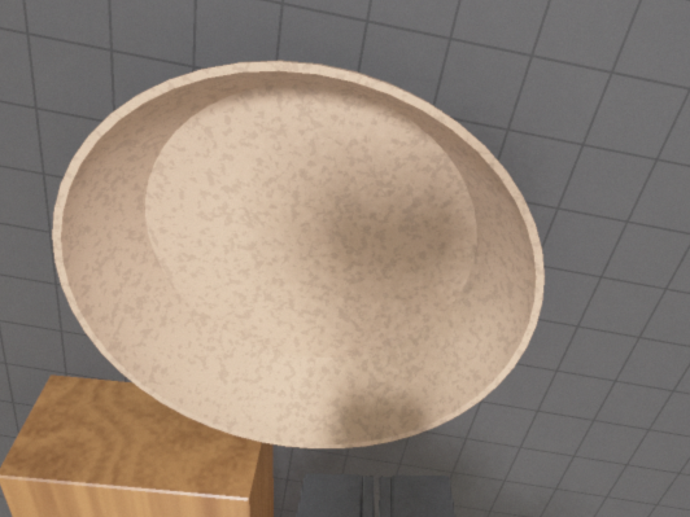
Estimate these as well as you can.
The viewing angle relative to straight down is 37 degrees.
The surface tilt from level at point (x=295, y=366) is 55 degrees.
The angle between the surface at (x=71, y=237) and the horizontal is 68 degrees.
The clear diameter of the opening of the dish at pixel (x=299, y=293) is 10.0 cm.
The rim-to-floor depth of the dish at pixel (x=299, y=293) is 2.0 cm.
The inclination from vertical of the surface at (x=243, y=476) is 0 degrees.
